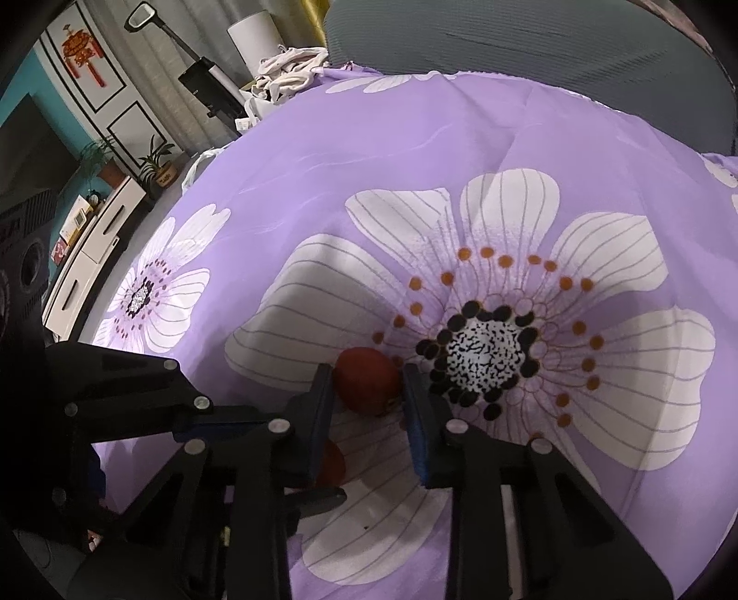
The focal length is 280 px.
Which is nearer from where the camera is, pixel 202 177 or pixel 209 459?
pixel 209 459

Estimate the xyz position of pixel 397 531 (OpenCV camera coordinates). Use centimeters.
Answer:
(1.1, 9.8, 9.1)

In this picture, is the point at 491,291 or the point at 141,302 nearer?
the point at 491,291

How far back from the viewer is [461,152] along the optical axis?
173 mm

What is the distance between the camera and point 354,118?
0.860 ft

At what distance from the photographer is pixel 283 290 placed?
13.5 centimetres

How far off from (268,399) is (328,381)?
0.036 meters

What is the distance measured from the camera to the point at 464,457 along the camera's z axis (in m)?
0.065

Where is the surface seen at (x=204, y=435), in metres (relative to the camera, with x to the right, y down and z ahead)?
(-0.065, 0.052, 0.088)

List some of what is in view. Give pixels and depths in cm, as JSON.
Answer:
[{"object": "purple floral cloth", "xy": [415, 139], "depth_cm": 20.6}]

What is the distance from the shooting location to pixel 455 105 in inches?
8.52

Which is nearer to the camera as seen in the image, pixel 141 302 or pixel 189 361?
pixel 189 361

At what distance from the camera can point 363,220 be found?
0.142 metres

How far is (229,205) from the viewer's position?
24.2 centimetres

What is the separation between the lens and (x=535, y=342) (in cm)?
9.8

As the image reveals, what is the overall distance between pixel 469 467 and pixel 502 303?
0.068 meters

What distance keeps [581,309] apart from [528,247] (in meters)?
0.036

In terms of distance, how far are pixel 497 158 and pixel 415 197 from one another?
75mm
